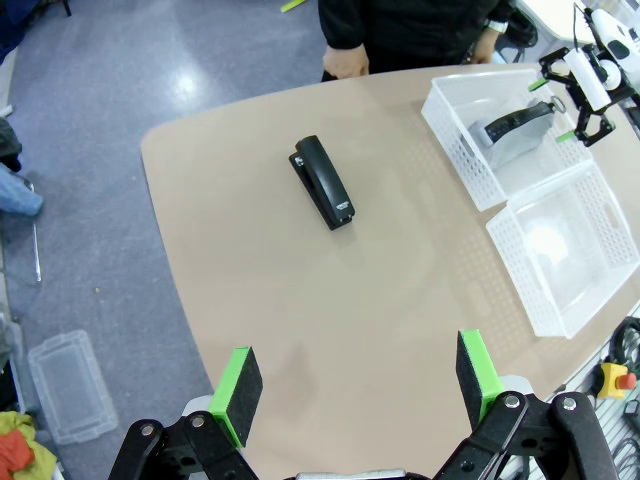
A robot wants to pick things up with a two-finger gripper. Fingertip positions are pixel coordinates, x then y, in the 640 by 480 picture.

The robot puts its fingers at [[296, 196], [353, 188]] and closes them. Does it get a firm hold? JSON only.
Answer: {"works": true}

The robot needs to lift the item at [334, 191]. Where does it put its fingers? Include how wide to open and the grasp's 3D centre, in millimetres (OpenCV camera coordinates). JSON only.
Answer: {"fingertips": [[307, 203], [333, 162]], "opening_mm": 72, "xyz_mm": [-1, -81, 459]}

